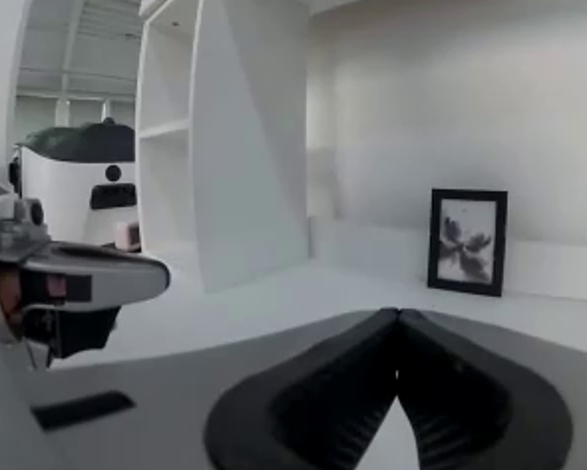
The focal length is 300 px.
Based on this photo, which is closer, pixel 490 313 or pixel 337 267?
pixel 490 313

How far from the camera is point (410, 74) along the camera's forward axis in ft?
1.494

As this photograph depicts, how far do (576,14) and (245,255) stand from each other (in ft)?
2.118

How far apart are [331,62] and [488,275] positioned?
54.0 cm

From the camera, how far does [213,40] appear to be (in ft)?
1.322

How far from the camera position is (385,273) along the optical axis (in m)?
0.504

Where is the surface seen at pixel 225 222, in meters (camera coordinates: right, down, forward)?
(-0.104, -0.018, 0.485)

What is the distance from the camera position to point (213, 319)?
0.411 m

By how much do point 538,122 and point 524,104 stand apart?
36 millimetres

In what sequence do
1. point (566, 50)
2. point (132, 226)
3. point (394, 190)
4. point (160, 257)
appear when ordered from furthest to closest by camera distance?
point (132, 226) > point (160, 257) > point (394, 190) > point (566, 50)

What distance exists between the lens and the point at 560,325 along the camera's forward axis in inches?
10.20

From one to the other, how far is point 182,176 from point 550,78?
0.720 m

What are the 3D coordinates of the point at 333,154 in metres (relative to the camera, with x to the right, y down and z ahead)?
(0.081, -0.174, 0.636)

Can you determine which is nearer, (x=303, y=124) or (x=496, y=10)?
(x=496, y=10)

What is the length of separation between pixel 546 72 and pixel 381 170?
1.125 feet

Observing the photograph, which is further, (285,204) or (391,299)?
(285,204)

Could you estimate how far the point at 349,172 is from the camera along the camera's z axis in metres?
0.611

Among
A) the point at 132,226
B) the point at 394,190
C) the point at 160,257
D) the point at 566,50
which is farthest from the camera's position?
the point at 132,226

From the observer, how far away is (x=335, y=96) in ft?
1.975

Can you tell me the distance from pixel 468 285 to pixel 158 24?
76.5 cm

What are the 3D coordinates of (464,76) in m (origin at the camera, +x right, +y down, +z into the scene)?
(0.265, -0.254, 0.380)

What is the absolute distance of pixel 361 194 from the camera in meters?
0.597

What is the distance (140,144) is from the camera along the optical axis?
1.987ft
